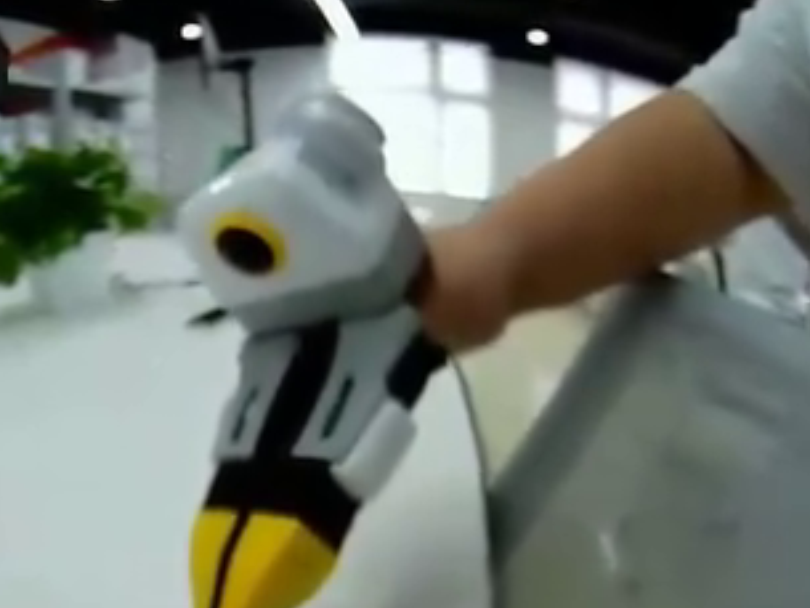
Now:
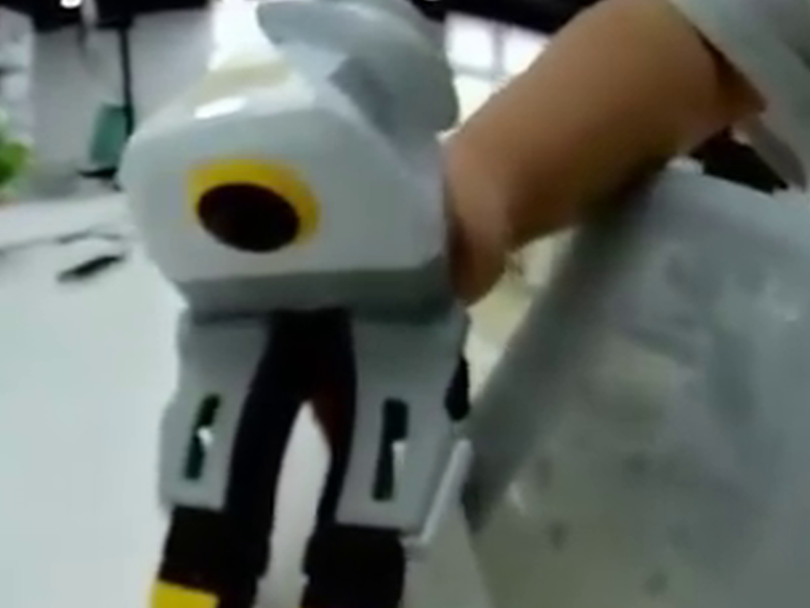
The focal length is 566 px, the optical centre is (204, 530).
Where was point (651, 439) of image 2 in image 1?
[626, 489]
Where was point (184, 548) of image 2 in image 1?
moved
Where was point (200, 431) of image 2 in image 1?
moved
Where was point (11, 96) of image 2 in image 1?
[135, 124]
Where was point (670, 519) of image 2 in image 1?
[630, 548]
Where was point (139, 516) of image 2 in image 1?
hidden
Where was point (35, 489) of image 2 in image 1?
[174, 496]
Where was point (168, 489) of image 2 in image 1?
moved
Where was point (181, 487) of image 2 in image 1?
moved
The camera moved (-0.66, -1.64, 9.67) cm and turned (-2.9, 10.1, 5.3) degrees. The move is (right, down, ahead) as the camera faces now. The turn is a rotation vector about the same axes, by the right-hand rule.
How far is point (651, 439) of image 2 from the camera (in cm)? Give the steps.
Match in image 1: (626, 489)
Lens distortion: too large to triangulate
Estimated depth: about 17.4 cm
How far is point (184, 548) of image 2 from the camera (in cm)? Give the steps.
Match in image 1: it moved, so can't triangulate
Estimated depth: about 15.3 cm
